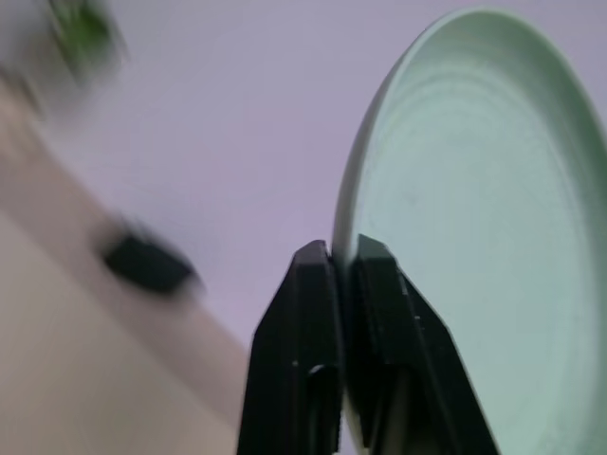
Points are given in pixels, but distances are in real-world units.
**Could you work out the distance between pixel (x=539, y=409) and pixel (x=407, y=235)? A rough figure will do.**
It's about 4 inches.

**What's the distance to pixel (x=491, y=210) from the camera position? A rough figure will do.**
Roughly 6 inches.

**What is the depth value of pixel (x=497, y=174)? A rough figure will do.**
That's 6 inches.

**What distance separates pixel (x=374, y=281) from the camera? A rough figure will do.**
Somewhere near 3 inches.

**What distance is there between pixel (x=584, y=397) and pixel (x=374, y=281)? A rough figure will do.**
Just about 6 inches.

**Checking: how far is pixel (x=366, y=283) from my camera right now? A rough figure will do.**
Maybe 3 inches.

